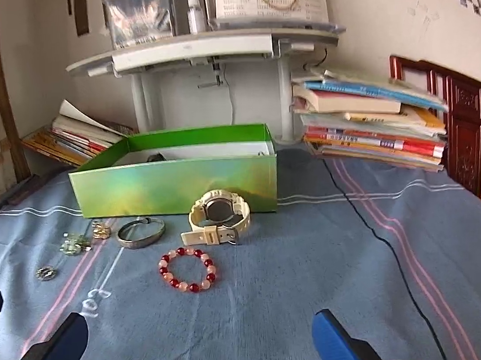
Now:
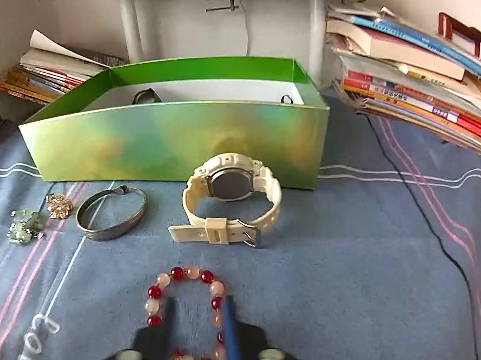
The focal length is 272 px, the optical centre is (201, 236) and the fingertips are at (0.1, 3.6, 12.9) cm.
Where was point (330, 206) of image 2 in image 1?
[288, 219]
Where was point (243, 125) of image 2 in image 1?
[225, 173]
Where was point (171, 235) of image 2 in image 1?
[182, 240]
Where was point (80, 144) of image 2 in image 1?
[115, 189]
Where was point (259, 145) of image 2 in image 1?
[236, 184]
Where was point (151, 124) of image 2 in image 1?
[163, 175]
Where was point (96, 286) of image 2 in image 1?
[134, 271]
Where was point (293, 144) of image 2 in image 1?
[257, 182]
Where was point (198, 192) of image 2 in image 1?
[198, 216]
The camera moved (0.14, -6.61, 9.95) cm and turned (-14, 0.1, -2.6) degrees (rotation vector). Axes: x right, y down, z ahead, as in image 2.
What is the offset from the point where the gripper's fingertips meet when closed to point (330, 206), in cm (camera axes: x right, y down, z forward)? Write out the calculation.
Match in image 1: (288, 219)
Lens distortion: large, but it mostly cancels out here
Corrected for the turn = (288, 219) rotated by (14, -0.1, 2.6) degrees = (294, 154)
Shift in y = 154 - 206 = -52 px
Pixels from centre = 154 - 236 = -82 px
Depth = (focal length · move down - pixels from centre · move ahead) / shift = (272 · (-6.61) - (-82) · 9.95) / (-52) = (-1797.92 - (-815.9)) / (-52) = -982.02 / (-52) = 18.9 cm
Right of the camera ≈ 9.8 cm
Down from the camera ≈ -2.3 cm
Offset = (right, down, depth) - fingertips = (9.8, -2.3, 18.9) - (0.1, 3.6, 12.9) = (9.7, -5.9, 6.0) cm
Between the fingers? no
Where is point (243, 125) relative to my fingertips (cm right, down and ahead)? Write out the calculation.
Match in image 1: (225, 173)
Lens distortion: too large to triangulate
Depth by eye ≈ 18.0 cm
Right of the camera ≈ 3.0 cm
Down from the camera ≈ -7.9 cm
Offset = (right, down, depth) - fingertips = (3.0, -7.9, 18.0) - (0.1, 3.6, 12.9) = (2.9, -11.5, 5.1) cm
Between the fingers? no
